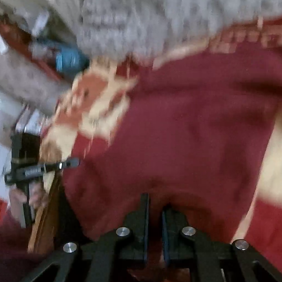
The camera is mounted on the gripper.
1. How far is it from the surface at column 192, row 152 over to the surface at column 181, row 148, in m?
0.021 meters
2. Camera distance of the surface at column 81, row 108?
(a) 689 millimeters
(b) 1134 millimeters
(a)
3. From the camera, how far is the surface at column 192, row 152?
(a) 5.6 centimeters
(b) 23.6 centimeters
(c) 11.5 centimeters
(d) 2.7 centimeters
(b)
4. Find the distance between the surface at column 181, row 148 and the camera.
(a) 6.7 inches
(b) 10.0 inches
(b)
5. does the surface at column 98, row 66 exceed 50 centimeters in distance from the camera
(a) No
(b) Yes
(b)
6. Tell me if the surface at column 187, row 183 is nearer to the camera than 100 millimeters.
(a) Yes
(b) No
(b)
